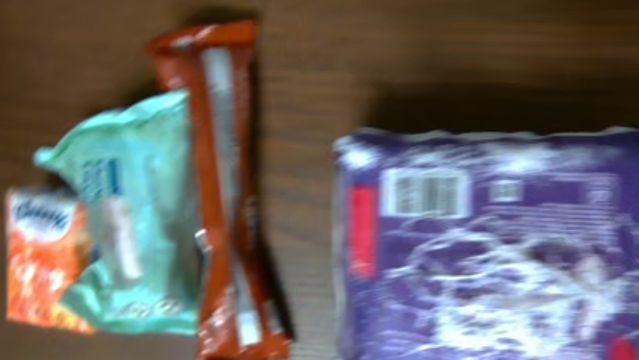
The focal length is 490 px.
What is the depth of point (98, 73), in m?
0.26
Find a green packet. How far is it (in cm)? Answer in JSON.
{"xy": [118, 158], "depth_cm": 22.6}
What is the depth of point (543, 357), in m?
0.19
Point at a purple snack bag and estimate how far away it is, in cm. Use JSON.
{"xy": [502, 226], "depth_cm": 18.5}
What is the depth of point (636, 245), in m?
0.18
